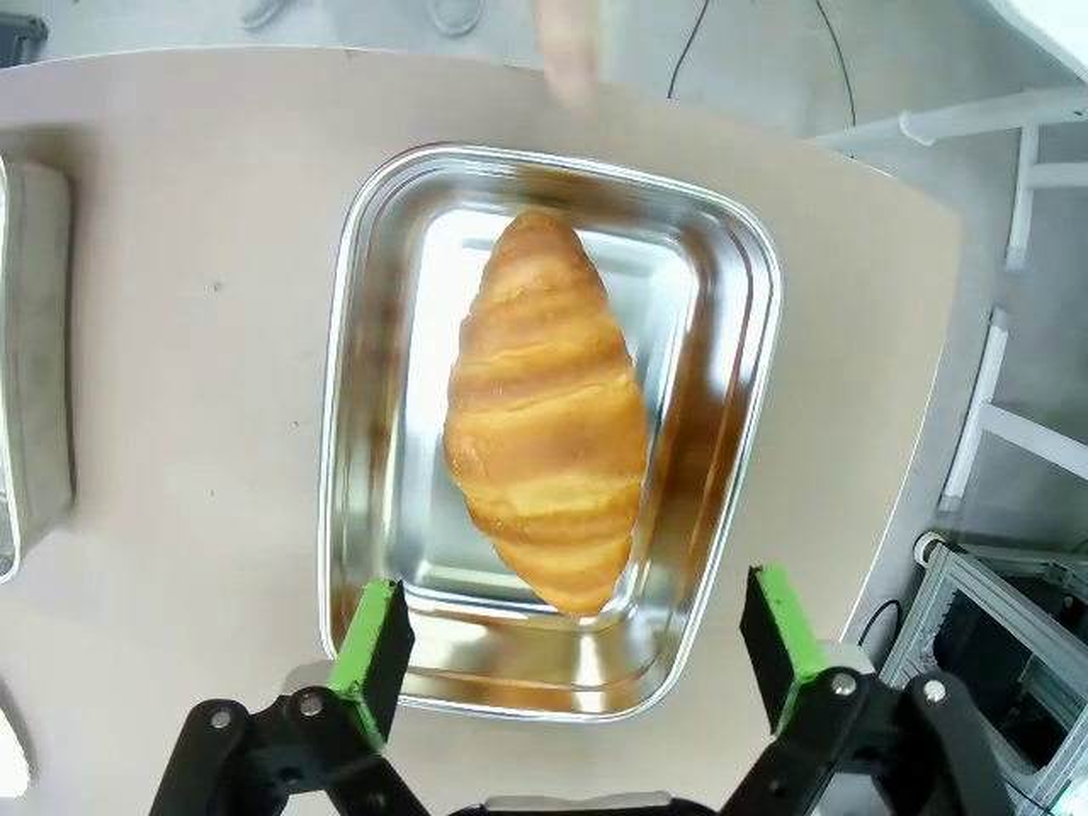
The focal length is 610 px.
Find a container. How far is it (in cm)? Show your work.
Location: (723, 325)
Endpoints: (323, 412), (744, 461)
Span in pixels = √((744 - 323)² + (461 - 412)²) = 424 px
Actual span ≈ 12.7 cm
Distance = focal length × actual span / span in pixels = 610 × 12.7 / 424 = 18.3 cm
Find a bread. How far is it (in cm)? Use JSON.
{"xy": [544, 410], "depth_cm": 18.0}
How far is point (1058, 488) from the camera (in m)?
1.301
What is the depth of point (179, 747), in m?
0.081
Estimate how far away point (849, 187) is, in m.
0.212
